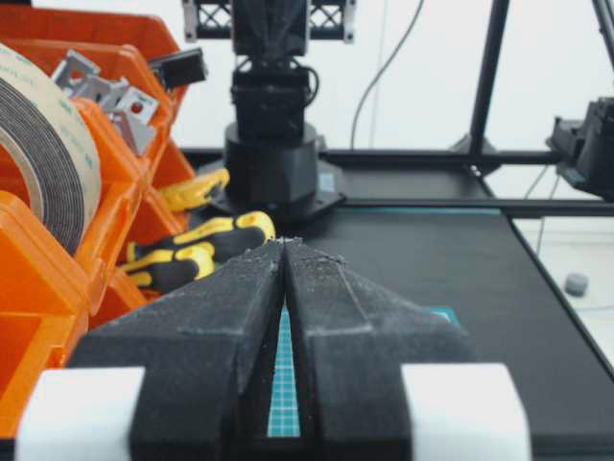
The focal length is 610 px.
Operator: how far past the point at (460, 79) is the point at (595, 240), depth-wise
A rough figure will do.
Robot: Approx. 519 mm
Operator: Which one is farther, camera-wise: the screwdrivers at (192, 252) or the point at (489, 281)?
Robot: The point at (489, 281)
Operator: I need the depth offset of the point at (556, 144) relative to the point at (142, 180), please. A rough figure will do.
Robot: Approx. 699 mm
